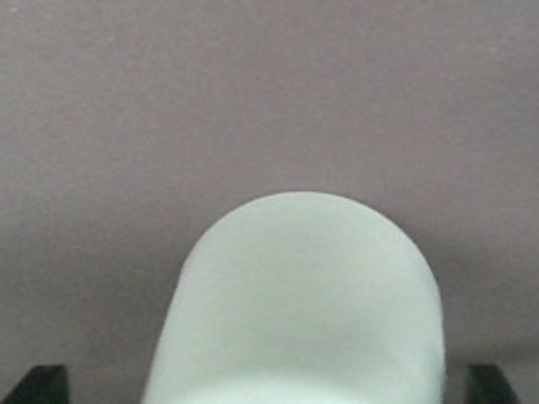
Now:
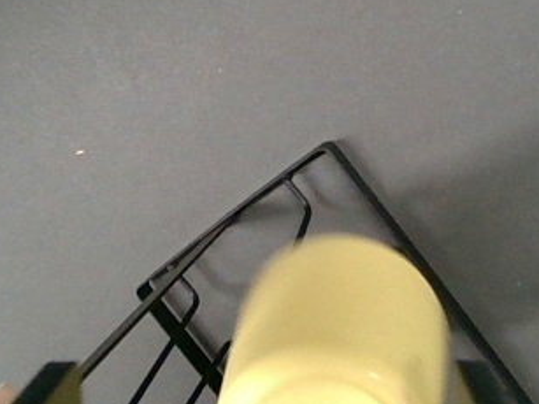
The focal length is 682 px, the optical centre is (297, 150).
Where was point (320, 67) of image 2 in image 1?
out of view
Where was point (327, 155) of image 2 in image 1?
out of view
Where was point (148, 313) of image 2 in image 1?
out of view
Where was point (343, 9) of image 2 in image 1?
out of view
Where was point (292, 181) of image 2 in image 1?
out of view
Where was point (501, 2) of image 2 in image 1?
out of view
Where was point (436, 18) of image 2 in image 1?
out of view
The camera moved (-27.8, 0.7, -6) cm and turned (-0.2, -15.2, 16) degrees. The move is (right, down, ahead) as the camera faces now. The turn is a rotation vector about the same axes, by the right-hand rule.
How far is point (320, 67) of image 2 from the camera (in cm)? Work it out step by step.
Match in image 1: out of view, so can't triangulate
Estimated depth ≈ 31.0 cm
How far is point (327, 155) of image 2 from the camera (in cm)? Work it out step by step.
Match in image 1: out of view, so can't triangulate
Estimated depth ≈ 31.9 cm
